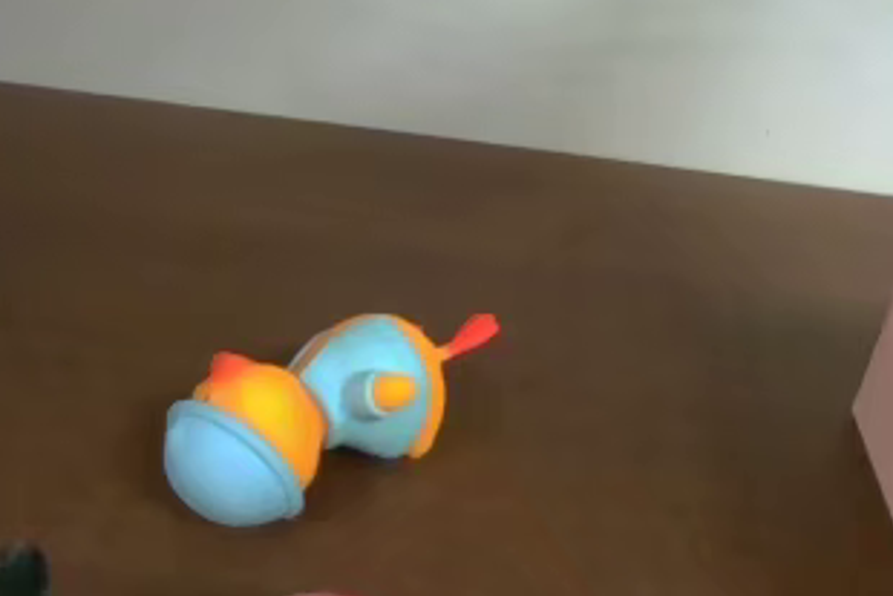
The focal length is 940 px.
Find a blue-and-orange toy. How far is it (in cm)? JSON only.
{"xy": [355, 398], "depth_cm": 32.9}
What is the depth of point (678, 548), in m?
0.336
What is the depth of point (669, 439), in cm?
38.8
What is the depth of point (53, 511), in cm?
31.8
